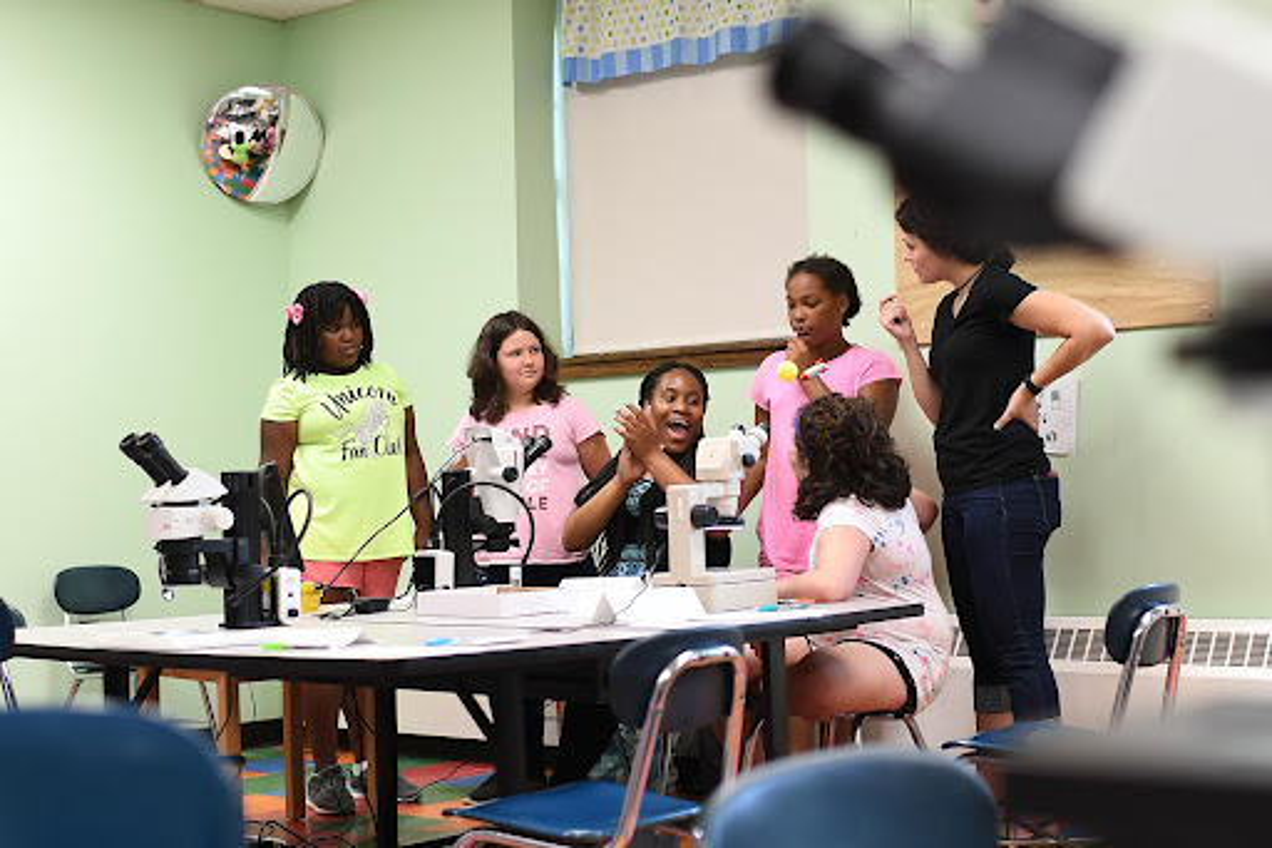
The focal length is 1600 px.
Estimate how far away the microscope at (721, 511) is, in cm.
341.2
